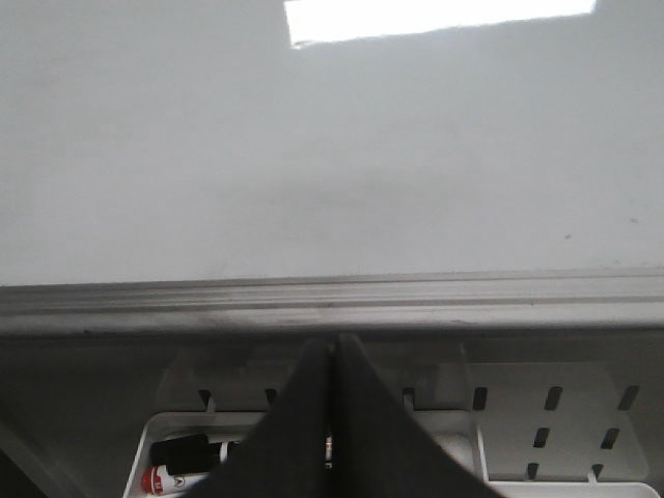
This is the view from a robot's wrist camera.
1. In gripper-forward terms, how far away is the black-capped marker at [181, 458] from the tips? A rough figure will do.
5 inches
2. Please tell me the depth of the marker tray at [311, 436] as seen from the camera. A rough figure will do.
3 inches
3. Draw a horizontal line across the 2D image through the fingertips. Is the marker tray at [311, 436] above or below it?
below
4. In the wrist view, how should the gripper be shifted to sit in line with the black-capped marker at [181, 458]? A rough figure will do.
4 inches left, 6 inches down
